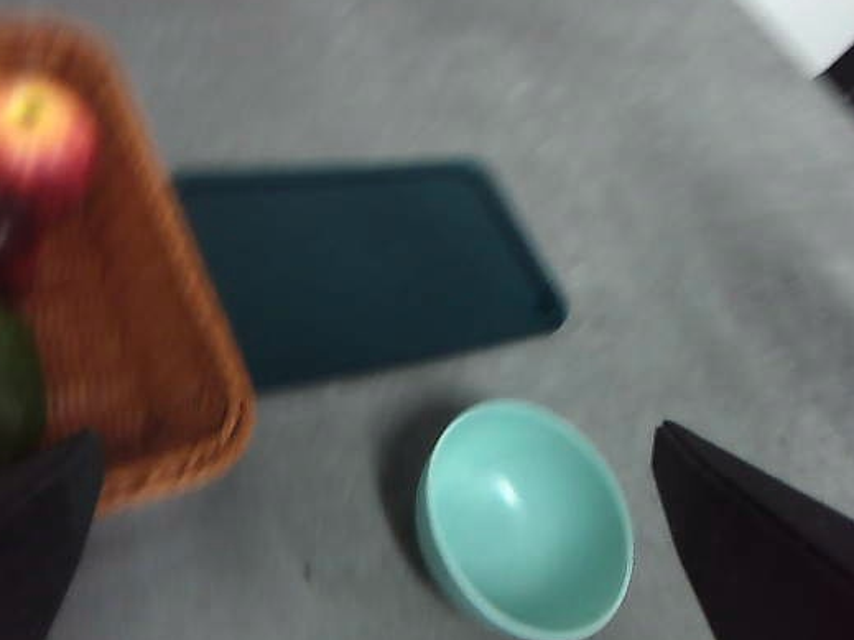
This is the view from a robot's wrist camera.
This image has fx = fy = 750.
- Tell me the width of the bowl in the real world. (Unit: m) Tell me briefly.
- The breadth of the bowl is about 0.121 m.
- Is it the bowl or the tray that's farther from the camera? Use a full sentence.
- Between the bowl and the tray, the object deeper in the scene is the tray.
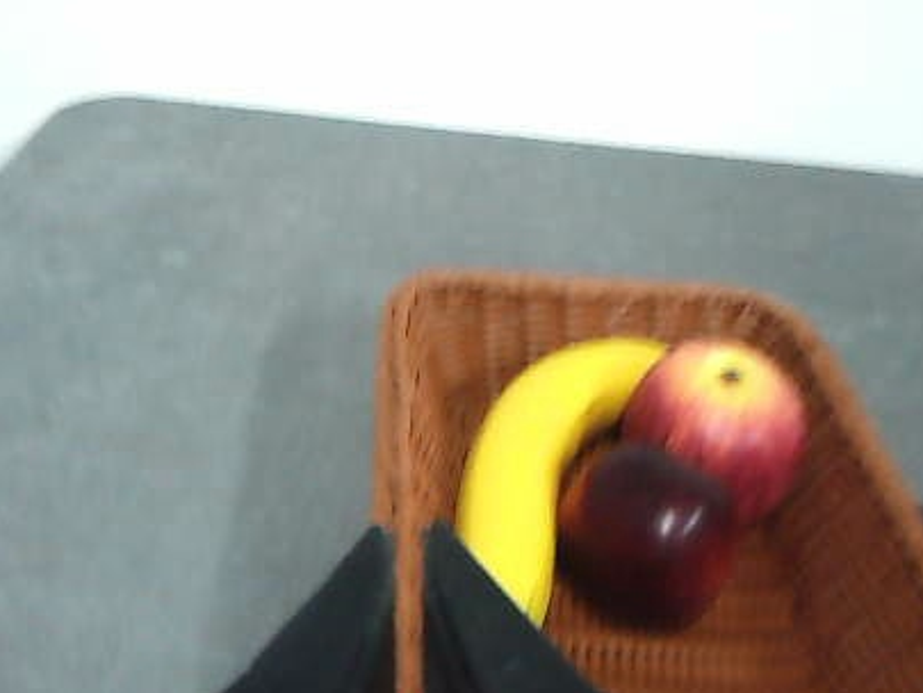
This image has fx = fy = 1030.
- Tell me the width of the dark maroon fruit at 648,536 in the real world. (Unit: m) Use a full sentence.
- The breadth of the dark maroon fruit at 648,536 is about 0.059 m.
